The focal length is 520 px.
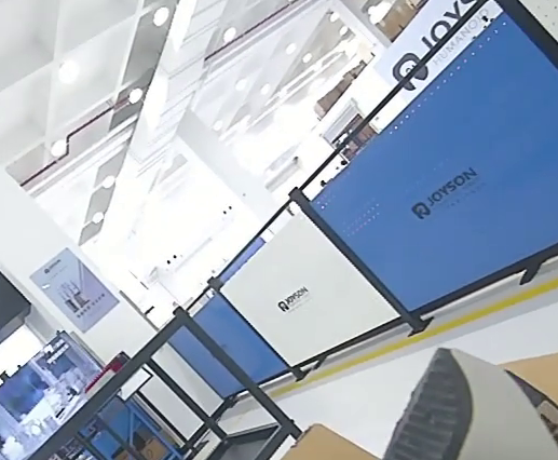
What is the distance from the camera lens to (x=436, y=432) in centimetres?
8.6

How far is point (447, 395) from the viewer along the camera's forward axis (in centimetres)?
9.0

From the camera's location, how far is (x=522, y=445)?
0.082m

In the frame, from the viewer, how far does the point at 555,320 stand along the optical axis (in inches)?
92.87

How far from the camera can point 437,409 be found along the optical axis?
90 mm

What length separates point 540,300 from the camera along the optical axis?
8.668 feet

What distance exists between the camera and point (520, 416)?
8.6 cm

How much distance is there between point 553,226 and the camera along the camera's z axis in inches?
104.19

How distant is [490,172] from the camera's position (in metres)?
2.670
